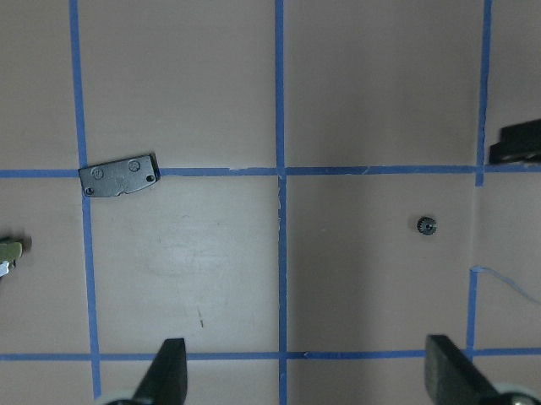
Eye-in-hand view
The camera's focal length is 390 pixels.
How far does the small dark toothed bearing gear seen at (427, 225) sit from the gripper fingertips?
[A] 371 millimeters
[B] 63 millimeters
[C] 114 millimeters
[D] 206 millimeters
[A]
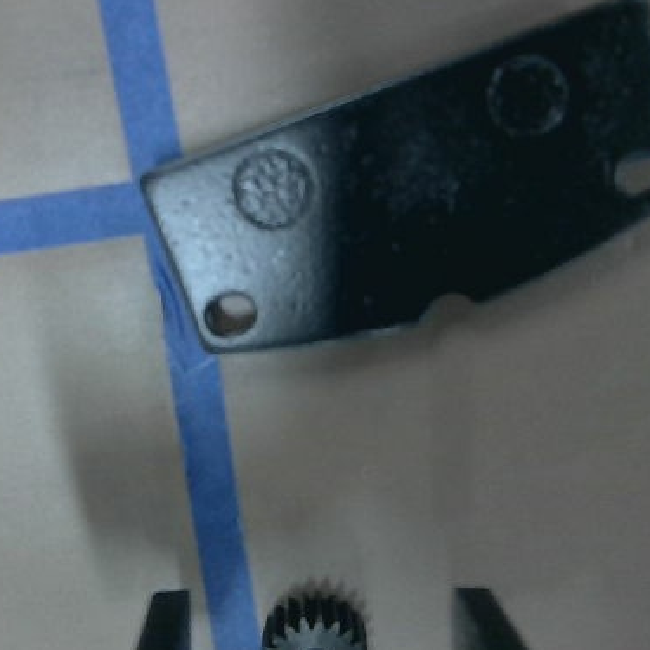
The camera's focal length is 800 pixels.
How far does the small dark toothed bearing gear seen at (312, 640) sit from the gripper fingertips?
2 millimeters
